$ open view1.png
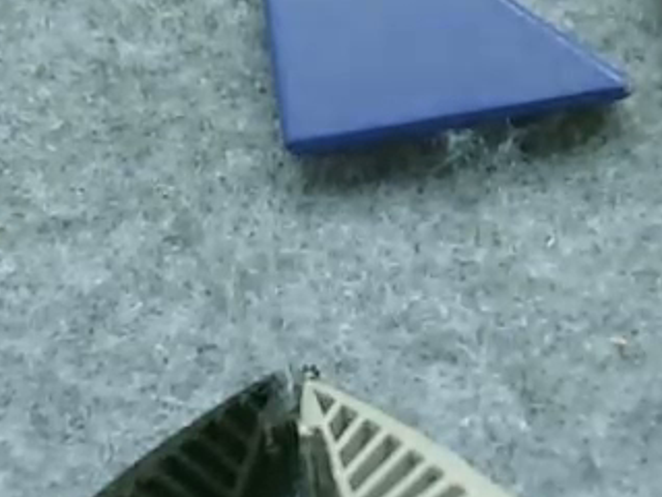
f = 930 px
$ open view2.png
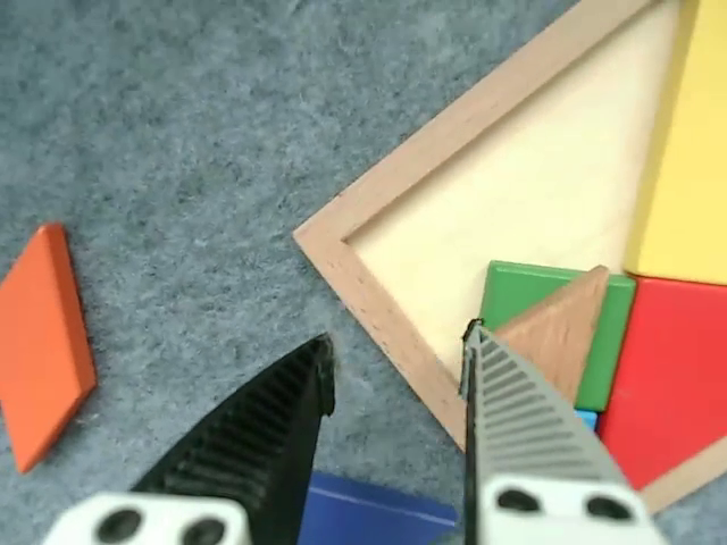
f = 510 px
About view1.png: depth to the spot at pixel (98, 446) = 13.8 cm
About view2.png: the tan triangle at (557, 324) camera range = 12.0 cm
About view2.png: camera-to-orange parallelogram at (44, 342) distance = 14.3 cm
